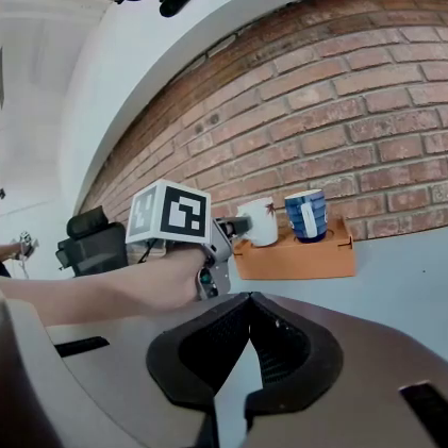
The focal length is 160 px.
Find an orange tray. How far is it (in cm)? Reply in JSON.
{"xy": [331, 258], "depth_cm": 25.7}
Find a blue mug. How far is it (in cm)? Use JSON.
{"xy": [304, 209], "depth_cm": 25.9}
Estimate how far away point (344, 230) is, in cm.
28.3
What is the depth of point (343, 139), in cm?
32.1
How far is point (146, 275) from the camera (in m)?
0.137
